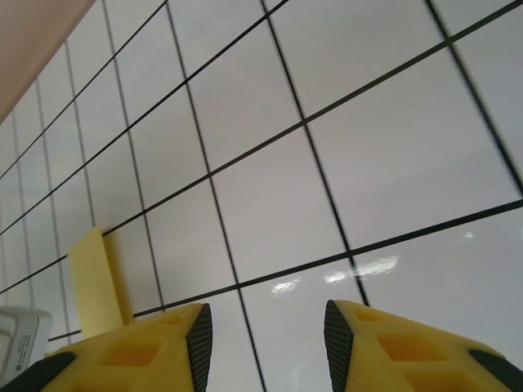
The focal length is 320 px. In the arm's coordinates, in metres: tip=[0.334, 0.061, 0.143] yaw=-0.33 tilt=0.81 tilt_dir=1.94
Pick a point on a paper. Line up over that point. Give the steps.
Paper: at (94, 282)
Spot straight below the gripper: (387, 273)
Offset right in the picture ≈ -0.339 m
Offset up in the picture ≈ -0.024 m
Picture right, in the arm's axes = (cos(yaw), sin(yaw)) = (cos(-0.33), sin(-0.33)) = (0.946, -0.324)
Picture up, in the arm's axes = (-sin(yaw), cos(yaw)) = (0.324, 0.946)
Move = offset right * picture right + offset up * picture up = -0.339 * (0.946, -0.324) + (-0.024) * (0.324, 0.946) = (-0.328, 0.087) m
New position = tip + move = (0.334, 0.061) + (-0.328, 0.087) = (0.006, 0.148) m
Length of the move = sqrt((-0.328)^2 + 0.087^2) = 0.339 m
Lined up before moving (within 0.02 m)? 0.339 >= 0.02, so no
